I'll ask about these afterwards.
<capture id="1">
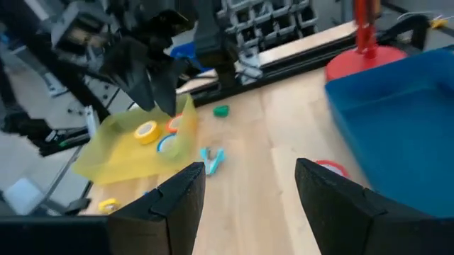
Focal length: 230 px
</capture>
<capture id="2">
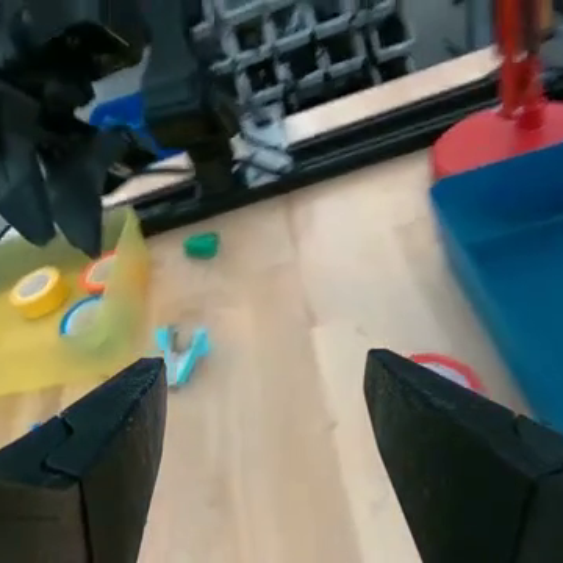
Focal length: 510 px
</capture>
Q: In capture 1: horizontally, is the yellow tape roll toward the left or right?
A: Left.
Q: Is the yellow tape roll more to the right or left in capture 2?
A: Left.
